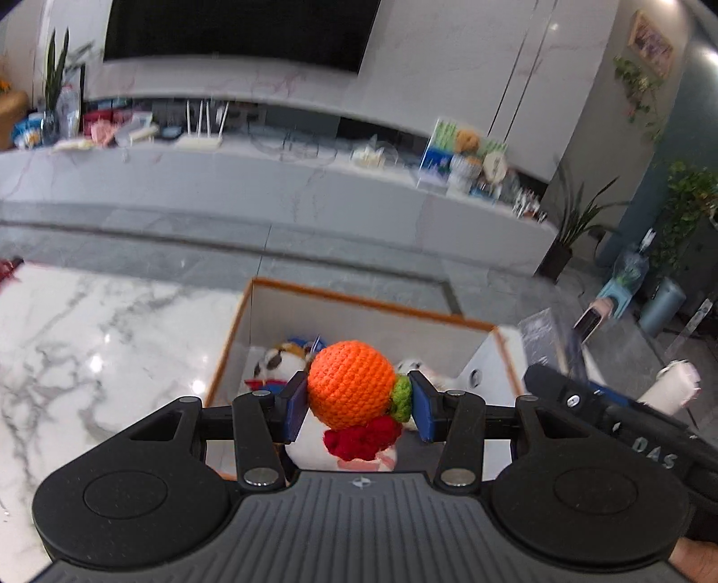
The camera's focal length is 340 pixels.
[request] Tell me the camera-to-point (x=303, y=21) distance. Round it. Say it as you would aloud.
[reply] ninety-one centimetres
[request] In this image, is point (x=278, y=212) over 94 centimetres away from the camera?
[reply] yes
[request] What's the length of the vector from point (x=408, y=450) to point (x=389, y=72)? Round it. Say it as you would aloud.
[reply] one hundred thirty-nine centimetres
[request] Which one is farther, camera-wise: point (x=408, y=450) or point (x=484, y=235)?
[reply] point (x=484, y=235)
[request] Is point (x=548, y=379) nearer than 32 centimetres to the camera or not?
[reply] yes
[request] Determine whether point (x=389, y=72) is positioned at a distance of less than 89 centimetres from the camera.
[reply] no
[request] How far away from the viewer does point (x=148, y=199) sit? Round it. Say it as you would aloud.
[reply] one hundred eighteen centimetres
